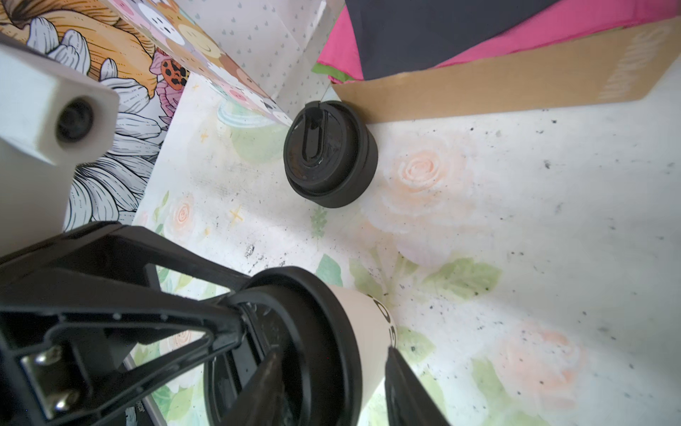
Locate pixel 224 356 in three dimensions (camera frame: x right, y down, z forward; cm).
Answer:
(-5.8, 6.5, 12.6)

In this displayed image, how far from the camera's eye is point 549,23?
5.81 inches

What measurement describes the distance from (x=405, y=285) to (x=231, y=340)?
13.5 cm

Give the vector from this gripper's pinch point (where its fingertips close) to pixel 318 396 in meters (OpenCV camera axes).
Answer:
(-0.007, 0.016, 0.003)

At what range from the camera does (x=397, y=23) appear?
19.5 centimetres

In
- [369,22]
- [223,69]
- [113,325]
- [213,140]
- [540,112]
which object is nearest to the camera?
[113,325]

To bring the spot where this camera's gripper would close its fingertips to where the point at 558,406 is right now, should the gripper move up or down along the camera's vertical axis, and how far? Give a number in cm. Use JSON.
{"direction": "down", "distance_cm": 5.1}

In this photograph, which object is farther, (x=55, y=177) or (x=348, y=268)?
(x=348, y=268)

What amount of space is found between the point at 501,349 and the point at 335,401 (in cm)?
12.5

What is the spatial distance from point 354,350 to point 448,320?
0.104 metres

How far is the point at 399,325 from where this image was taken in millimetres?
193

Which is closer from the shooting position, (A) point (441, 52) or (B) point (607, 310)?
(B) point (607, 310)

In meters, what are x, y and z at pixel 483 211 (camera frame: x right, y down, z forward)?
(0.113, -0.008, 0.180)

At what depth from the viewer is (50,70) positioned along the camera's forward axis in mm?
85

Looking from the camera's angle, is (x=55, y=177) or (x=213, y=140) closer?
(x=55, y=177)

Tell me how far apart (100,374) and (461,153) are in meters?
0.256

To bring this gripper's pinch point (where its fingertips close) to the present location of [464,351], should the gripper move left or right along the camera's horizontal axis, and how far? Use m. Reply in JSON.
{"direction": "right", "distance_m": 0.092}

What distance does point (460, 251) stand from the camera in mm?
182

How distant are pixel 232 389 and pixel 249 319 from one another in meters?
0.035

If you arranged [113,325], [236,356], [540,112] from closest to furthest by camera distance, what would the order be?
[113,325] → [236,356] → [540,112]

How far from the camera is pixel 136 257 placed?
13.9 cm

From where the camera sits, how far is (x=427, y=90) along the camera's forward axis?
0.597 feet

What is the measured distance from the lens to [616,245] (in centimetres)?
14.2

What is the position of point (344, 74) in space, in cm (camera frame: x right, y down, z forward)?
(0.9, -11.9, 20.4)

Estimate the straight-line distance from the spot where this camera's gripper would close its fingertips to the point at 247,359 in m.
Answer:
0.052

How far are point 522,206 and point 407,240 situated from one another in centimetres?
8.3

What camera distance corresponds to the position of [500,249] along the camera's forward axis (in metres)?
0.170
